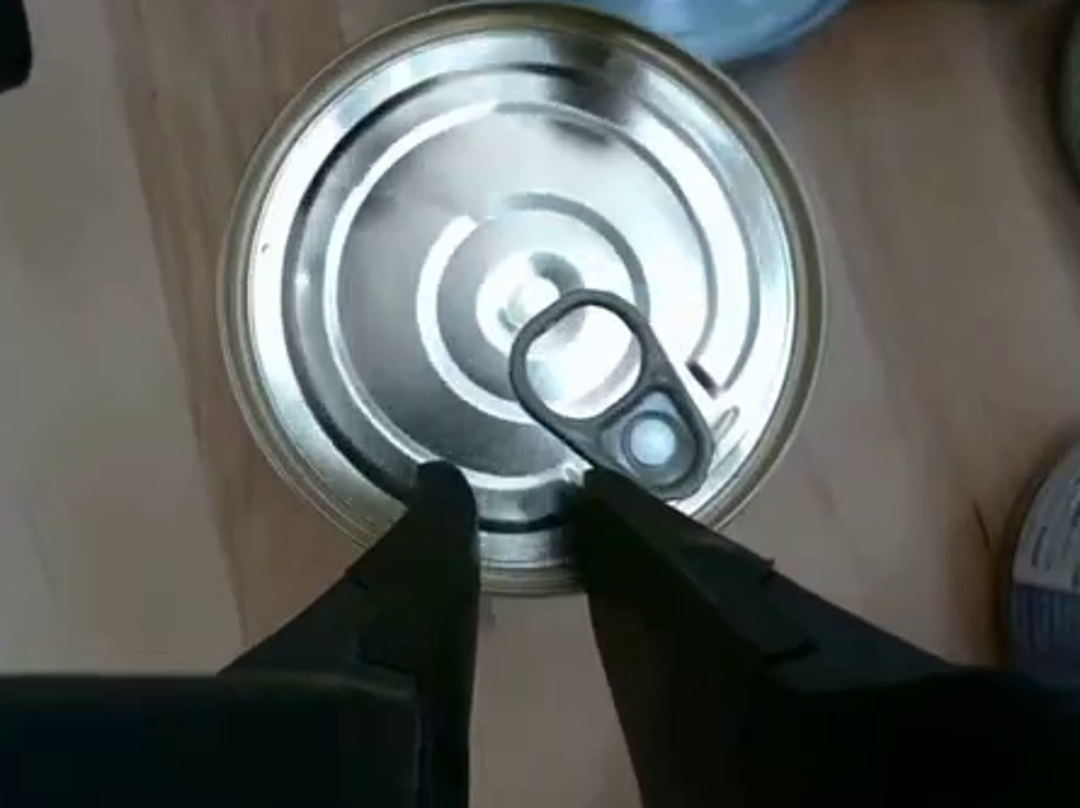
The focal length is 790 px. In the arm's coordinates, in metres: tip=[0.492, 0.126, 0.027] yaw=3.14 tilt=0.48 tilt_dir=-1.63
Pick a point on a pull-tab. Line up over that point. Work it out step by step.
Pull-tab: pixel (607, 396)
Spot straight below the gripper: (535, 509)
Gap right in the image ≈ 0.011 m
Gap up in the image ≈ 0.017 m
Image right, in the arm's axes = (cos(yaw), sin(yaw)) = (cos(3.14), sin(3.14)) = (-1.000, 0.002)
Image up, in the arm's axes = (-sin(yaw), cos(yaw)) = (-0.002, -1.000)
Move = gap right × image right + gap up × image up = 0.011 × (-1.000, 0.002) + 0.017 × (-0.002, -1.000) = (-0.011, -0.017) m
Target = tip + move = (0.492, 0.126) + (-0.011, -0.017) = (0.481, 0.109) m
Distance to move = √((-0.011)² + (-0.017)²) = 0.02025 m
Lined up before the move (within 0.02 m)? 0.02025 ≥ 0.02, so no
